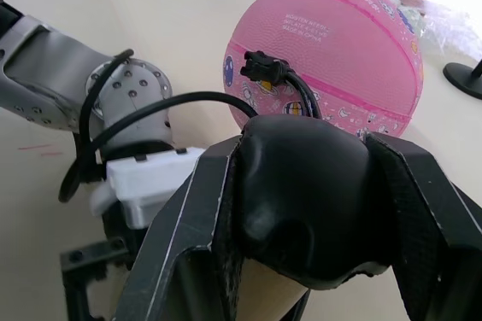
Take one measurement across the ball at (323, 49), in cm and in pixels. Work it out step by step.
Actual span ≈ 16.3 cm
Edges: (234, 30), (422, 72)
Span in pixels = √((422 - 234)² + (72 - 30)²) = 193 px
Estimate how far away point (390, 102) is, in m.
0.26
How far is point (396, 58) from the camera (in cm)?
25.4
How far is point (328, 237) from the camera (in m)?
0.07
